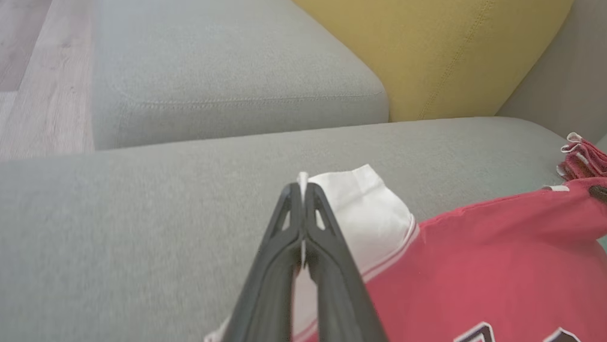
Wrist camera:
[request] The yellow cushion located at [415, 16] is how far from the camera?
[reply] 612 millimetres
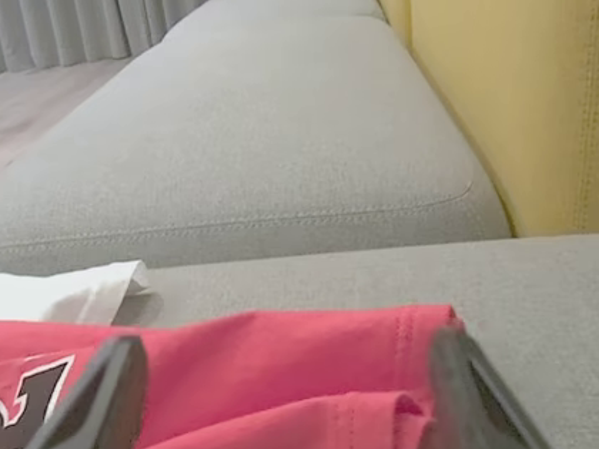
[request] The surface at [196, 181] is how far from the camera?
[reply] 669 millimetres
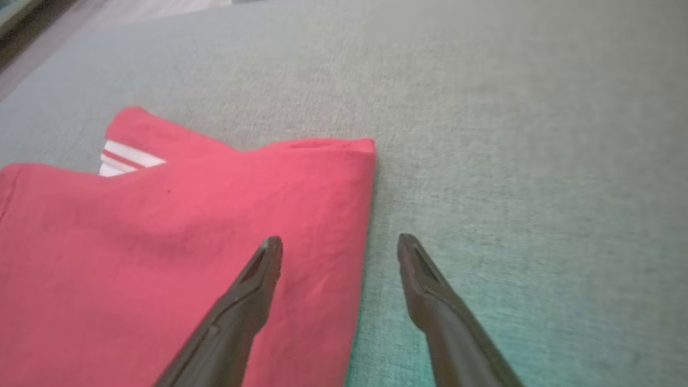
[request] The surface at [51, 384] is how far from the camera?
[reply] 112 millimetres
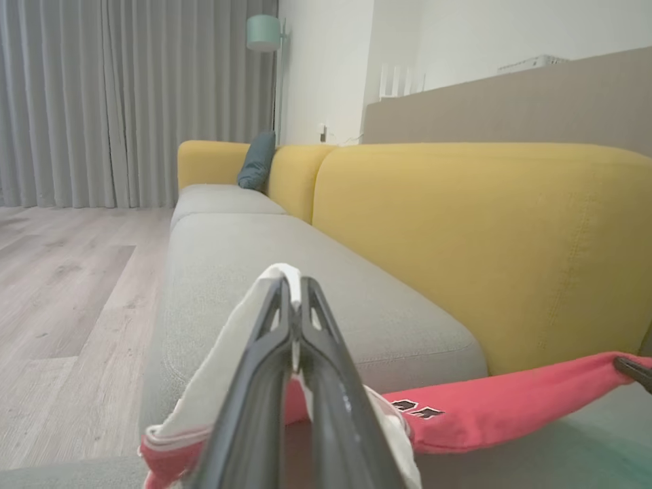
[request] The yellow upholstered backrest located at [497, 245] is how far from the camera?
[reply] 637 millimetres
